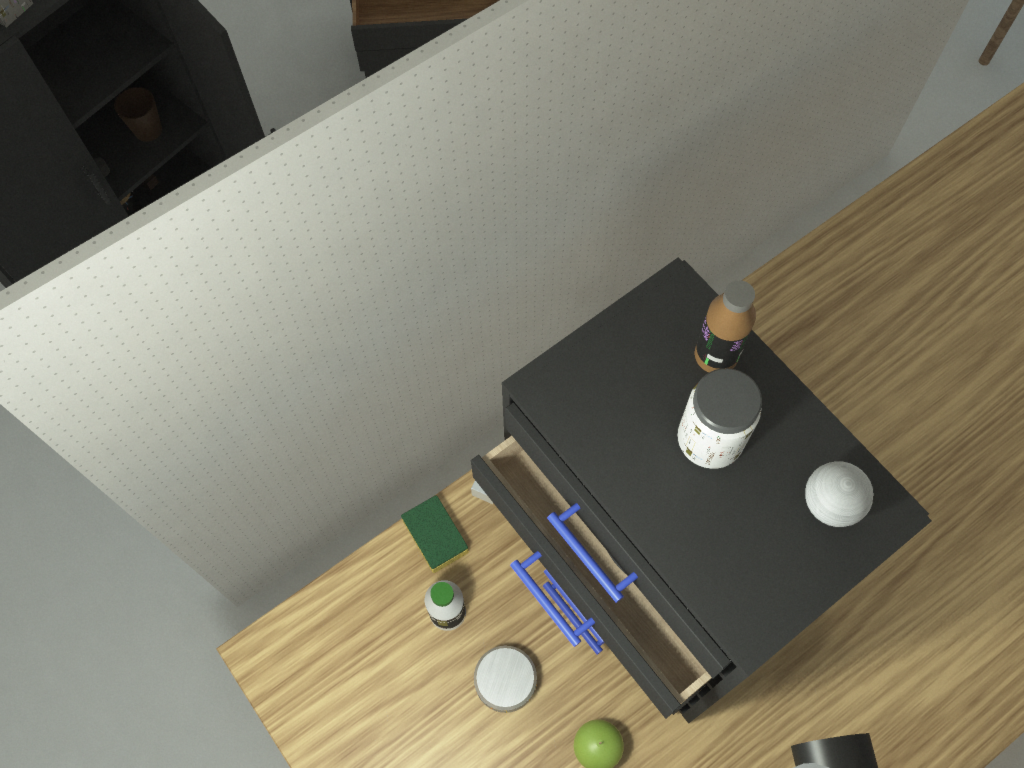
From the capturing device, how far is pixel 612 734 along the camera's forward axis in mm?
1403

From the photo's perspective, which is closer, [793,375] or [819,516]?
[819,516]

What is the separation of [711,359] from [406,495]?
1.291 m

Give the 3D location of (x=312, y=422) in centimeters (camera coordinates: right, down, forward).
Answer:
(-33.1, 6.4, 179.6)

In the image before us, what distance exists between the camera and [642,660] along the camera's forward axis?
1173 millimetres

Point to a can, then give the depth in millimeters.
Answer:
(505, 679), 1452 millimeters

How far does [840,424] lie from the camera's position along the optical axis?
46.22 inches

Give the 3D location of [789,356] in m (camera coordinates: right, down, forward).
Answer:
(0.429, -0.043, 1.675)

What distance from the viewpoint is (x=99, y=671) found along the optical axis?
7.251 feet

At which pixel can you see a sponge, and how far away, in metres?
(435, 534), 1.537 metres

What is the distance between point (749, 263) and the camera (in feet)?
8.439

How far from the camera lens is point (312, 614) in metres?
1.524

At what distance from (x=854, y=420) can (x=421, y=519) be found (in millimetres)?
665

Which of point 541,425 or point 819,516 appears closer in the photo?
point 819,516

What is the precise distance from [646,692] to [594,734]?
0.221 metres

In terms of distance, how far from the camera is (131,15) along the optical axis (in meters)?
2.216

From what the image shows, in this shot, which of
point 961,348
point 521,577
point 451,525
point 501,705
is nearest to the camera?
point 521,577

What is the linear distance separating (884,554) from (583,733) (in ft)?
1.631

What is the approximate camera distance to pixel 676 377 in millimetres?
1198
